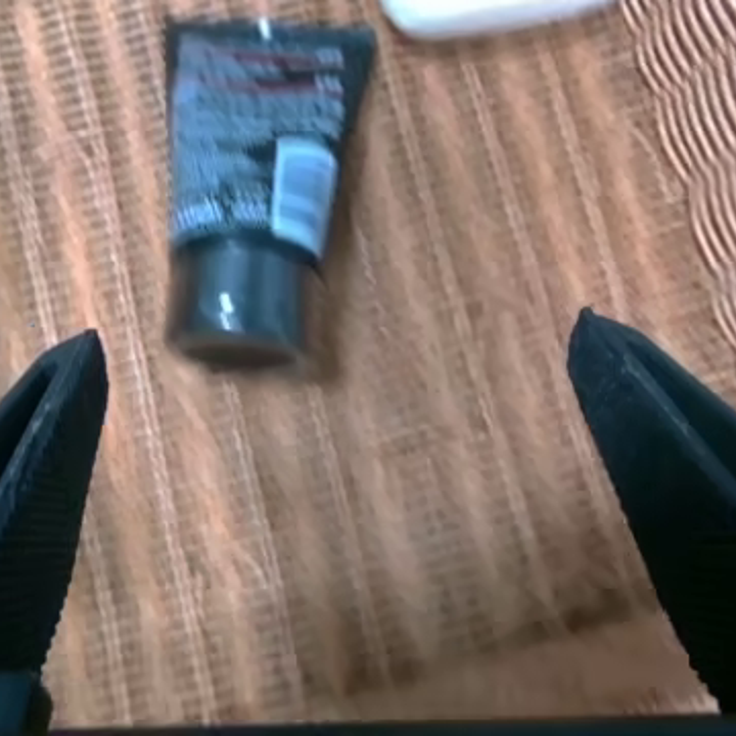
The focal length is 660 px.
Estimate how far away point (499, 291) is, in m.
0.243
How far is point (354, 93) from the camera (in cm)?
23.0
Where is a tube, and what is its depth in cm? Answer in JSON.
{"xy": [254, 174], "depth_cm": 20.2}
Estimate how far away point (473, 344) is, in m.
0.240
